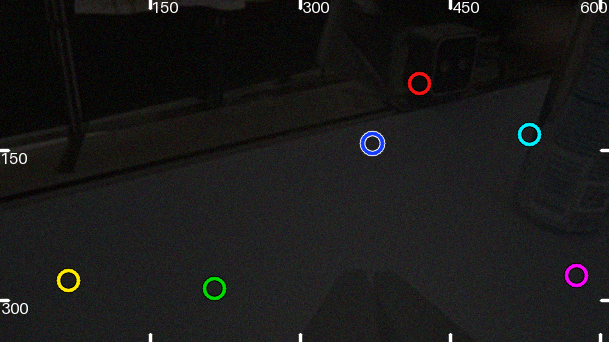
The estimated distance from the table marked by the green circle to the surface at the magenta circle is 0.18 metres.
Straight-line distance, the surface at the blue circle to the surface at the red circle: 0.07 metres.
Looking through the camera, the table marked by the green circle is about 0.26 metres away.
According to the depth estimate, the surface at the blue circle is 0.39 metres from the camera.
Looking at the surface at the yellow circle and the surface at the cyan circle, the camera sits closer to the surface at the yellow circle.
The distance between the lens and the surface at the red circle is 0.43 metres.
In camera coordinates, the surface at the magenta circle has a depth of 0.29 metres.
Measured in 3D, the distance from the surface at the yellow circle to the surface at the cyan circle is 0.32 metres.
